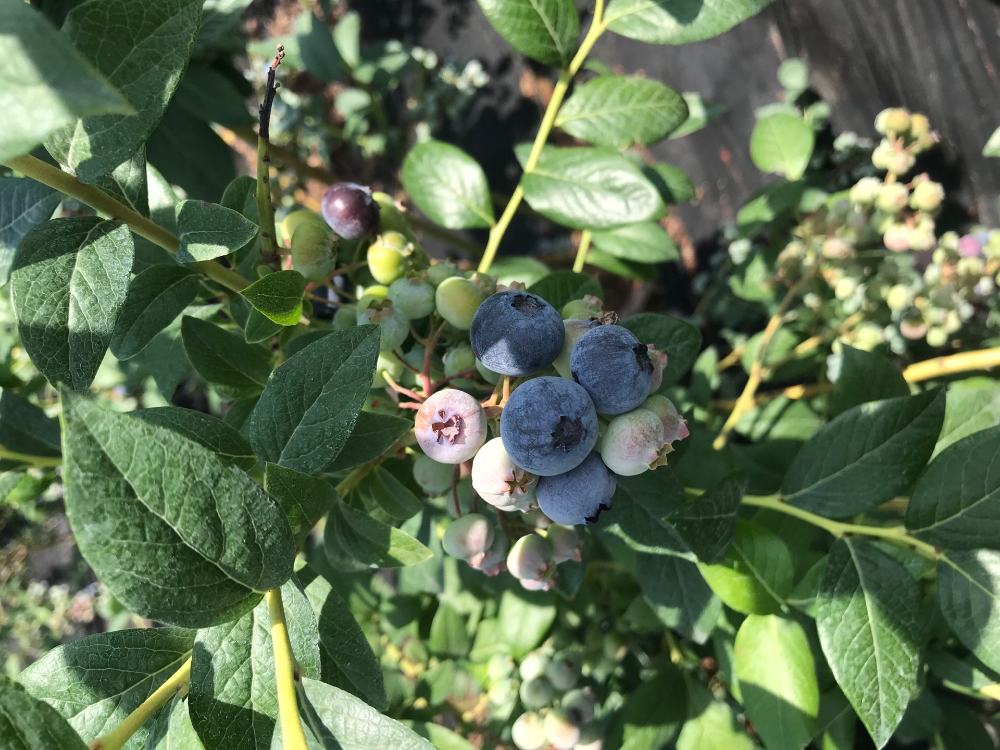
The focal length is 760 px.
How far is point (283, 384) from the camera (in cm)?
14.1
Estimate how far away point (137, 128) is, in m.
0.12
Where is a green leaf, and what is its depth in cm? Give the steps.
Location: (168, 519)
Edge pixels: (60, 395), (258, 595)
Size in the image = sqrt((258 - 60)^2 + (595 - 395)^2) = 281 px
Physical size: about 3.9 cm
Distance = focal length * physical size / size in the image = 760 * 3.9 / 281 = 10.5 cm
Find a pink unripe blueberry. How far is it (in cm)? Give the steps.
Location: (502, 479)
Edge pixels: (479, 449), (528, 510)
Size in the image = sqrt((528 - 479)^2 + (510 - 449)^2) = 78 px
Physical size: about 1.4 cm
Distance = focal length * physical size / size in the image = 760 * 1.4 / 78 = 13.6 cm
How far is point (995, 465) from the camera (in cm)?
16.6
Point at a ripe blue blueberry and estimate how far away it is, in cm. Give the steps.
Location: (548, 426)
Edge pixels: (525, 469), (572, 382)
Size in the image = sqrt((572 - 525)^2 + (469 - 382)^2) = 99 px
Physical size: about 1.6 cm
Distance = focal length * physical size / size in the image = 760 * 1.6 / 99 = 12.3 cm
